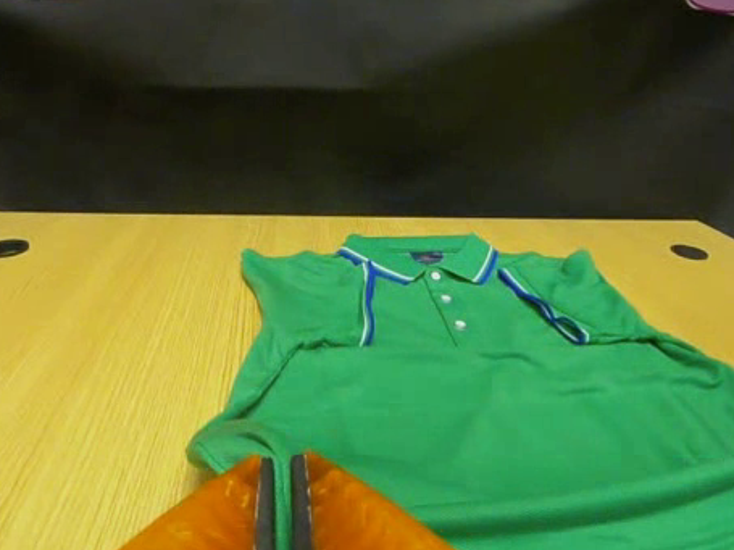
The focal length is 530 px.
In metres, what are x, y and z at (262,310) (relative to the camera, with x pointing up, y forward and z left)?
(-0.032, 0.394, 0.081)

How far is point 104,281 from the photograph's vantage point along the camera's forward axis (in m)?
0.43

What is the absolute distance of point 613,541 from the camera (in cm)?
19.5

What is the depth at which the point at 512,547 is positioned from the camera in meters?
0.20

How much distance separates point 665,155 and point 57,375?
0.82 meters

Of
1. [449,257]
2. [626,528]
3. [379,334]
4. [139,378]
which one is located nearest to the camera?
[626,528]

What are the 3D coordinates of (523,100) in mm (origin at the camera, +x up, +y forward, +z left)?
(251, 621, -212)

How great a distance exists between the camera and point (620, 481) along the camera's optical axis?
0.778ft

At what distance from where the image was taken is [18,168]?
1.882 ft

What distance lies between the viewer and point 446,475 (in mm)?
249

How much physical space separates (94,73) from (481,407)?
60.3 centimetres

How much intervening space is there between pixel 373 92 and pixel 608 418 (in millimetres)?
484

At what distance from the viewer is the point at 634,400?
0.30m

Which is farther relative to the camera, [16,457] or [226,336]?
[226,336]

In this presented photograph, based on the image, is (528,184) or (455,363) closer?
(455,363)

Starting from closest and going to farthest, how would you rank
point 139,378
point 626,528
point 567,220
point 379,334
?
point 626,528 → point 139,378 → point 379,334 → point 567,220

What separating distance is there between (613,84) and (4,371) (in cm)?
78.4

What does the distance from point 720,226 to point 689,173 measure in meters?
0.14

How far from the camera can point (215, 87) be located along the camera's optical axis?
0.56 meters

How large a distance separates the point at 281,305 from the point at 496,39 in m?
0.47

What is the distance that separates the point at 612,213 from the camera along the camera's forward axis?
0.71m

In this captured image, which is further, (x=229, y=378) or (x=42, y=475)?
(x=229, y=378)

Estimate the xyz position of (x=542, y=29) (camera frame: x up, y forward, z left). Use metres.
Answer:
(0.353, 0.581, -0.244)
